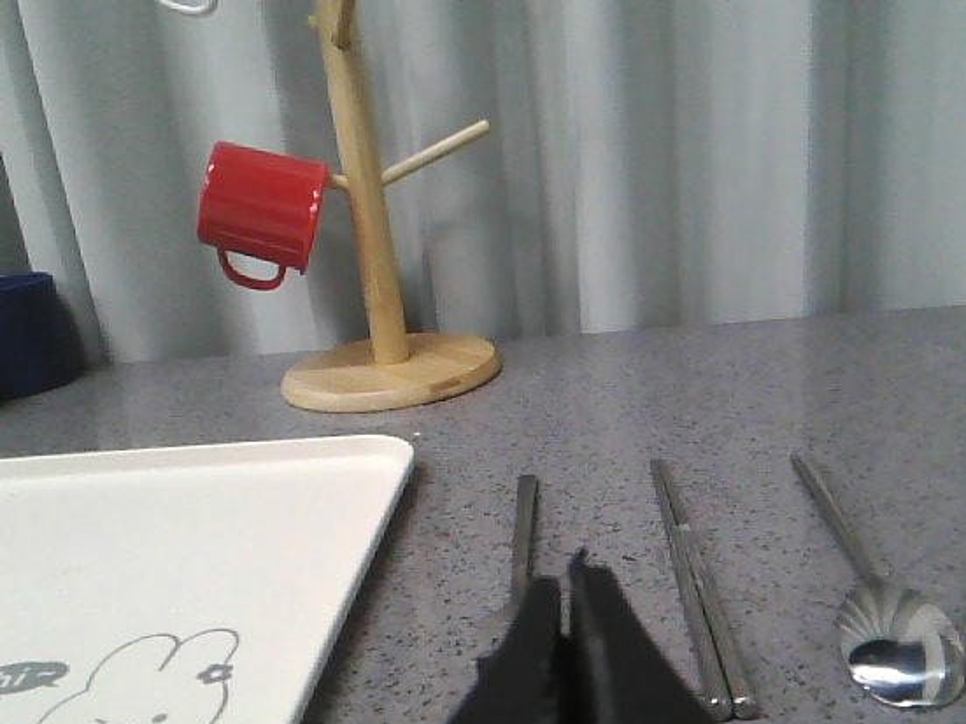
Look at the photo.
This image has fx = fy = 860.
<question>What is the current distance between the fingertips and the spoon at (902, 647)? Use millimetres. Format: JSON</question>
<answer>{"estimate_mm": 197}</answer>
